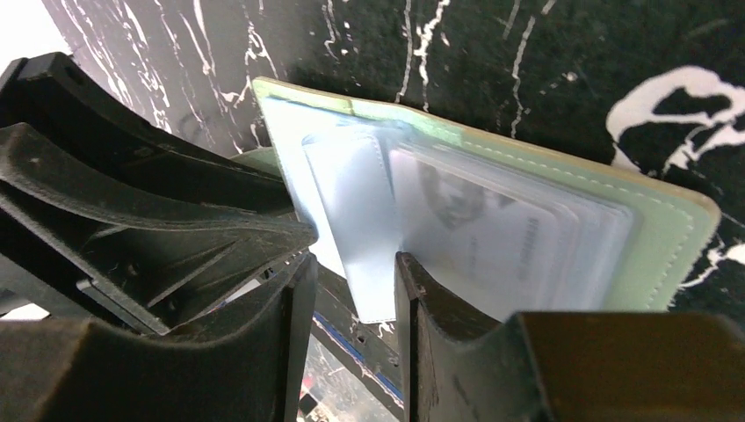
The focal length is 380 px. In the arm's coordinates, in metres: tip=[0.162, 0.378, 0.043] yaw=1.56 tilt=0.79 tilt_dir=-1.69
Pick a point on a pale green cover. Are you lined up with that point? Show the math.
Pale green cover: pixel (676, 213)
Going straight down, the gripper lands at: (374, 242)
Gap right in the image ≈ 0.076 m
Gap up in the image ≈ 0.063 m
Image right, in the arm's axes = (cos(yaw), sin(yaw)) = (cos(1.56), sin(1.56)) = (0.011, 1.000)
Image up, in the arm's axes = (-sin(yaw), cos(yaw)) = (-1.000, 0.011)
Move = gap right × image right + gap up × image up = 0.076 × (0.011, 1.000) + 0.063 × (-1.000, 0.011) = (-0.062, 0.077) m
Target = tip + move = (0.162, 0.378) + (-0.062, 0.077) = (0.100, 0.455) m
Length of the move = √((-0.062)² + 0.077²) = 0.099 m
Lined up (within 0.02 m)? 0.099 ≥ 0.02, so no
